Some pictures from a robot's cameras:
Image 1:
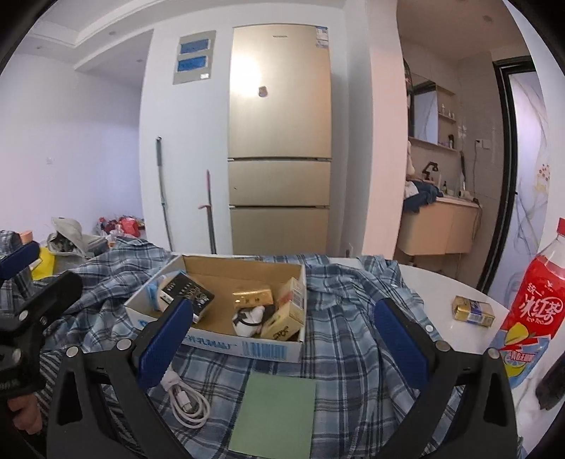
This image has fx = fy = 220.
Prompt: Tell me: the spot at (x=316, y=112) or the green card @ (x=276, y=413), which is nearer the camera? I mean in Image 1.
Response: The green card @ (x=276, y=413)

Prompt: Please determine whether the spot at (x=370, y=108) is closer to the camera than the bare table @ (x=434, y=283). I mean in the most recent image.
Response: No

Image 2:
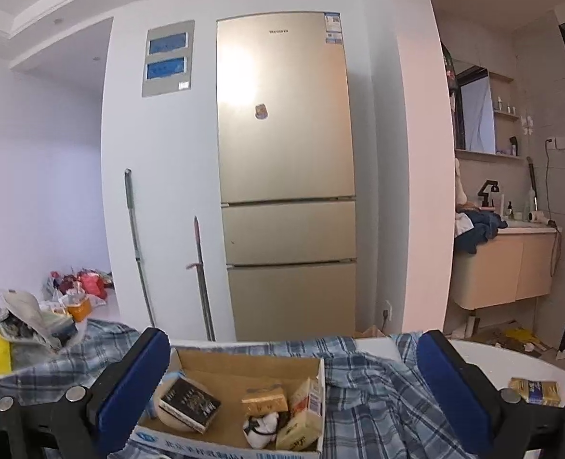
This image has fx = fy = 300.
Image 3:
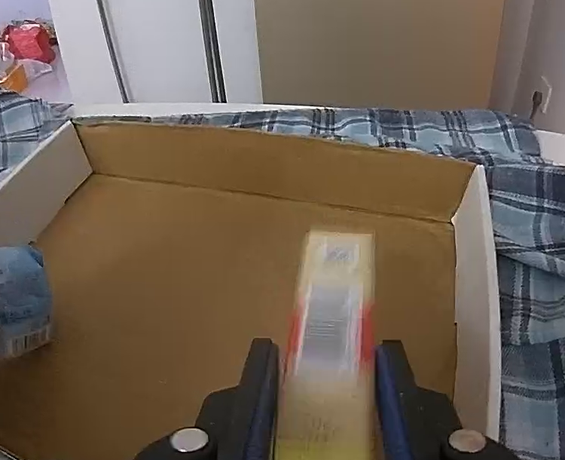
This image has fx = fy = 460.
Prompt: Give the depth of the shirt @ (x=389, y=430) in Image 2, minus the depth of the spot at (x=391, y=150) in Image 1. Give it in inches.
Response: -31.4 inches

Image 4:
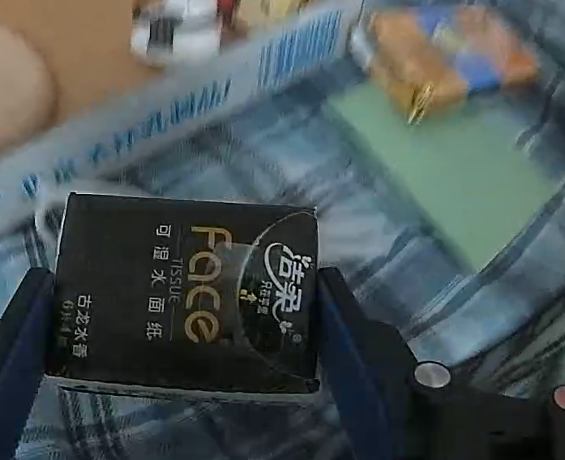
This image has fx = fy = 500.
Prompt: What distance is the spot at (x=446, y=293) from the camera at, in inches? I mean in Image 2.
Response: 49.2 inches

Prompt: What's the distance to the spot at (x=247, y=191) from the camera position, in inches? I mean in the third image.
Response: 10.3 inches

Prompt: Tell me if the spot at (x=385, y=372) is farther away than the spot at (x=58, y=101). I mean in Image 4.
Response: No

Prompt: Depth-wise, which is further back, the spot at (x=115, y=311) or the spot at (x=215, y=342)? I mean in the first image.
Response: The spot at (x=115, y=311)

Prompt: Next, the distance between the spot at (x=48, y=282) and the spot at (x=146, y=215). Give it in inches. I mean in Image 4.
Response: 1.1 inches

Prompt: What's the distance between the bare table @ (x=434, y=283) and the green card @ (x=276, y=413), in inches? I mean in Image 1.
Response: 16.4 inches

